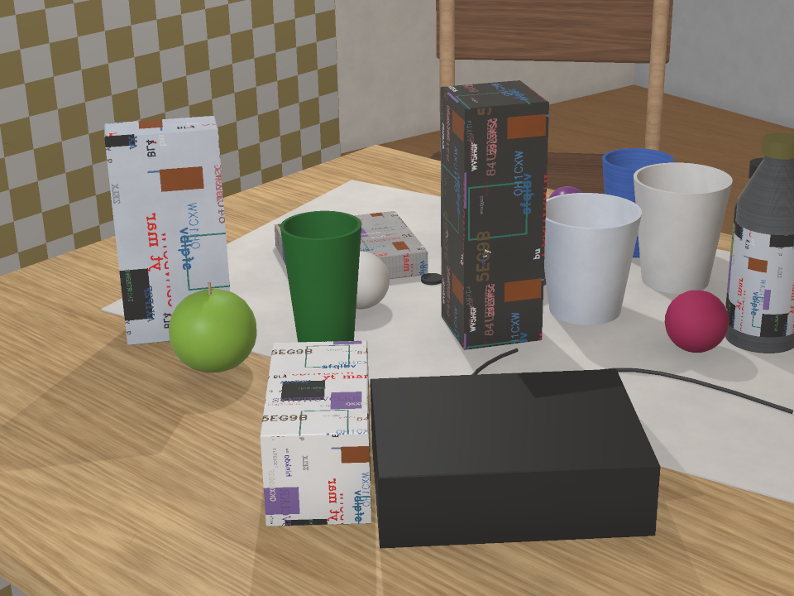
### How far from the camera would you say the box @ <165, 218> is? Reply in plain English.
Maybe 43.4 inches.

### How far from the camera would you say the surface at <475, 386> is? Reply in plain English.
Maybe 37.2 inches.

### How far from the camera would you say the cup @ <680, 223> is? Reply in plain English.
Maybe 46.6 inches.

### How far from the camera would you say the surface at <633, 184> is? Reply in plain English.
Maybe 49.7 inches.

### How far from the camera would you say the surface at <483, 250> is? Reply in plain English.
Maybe 42.8 inches.

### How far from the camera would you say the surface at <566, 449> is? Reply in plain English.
Maybe 34.0 inches.

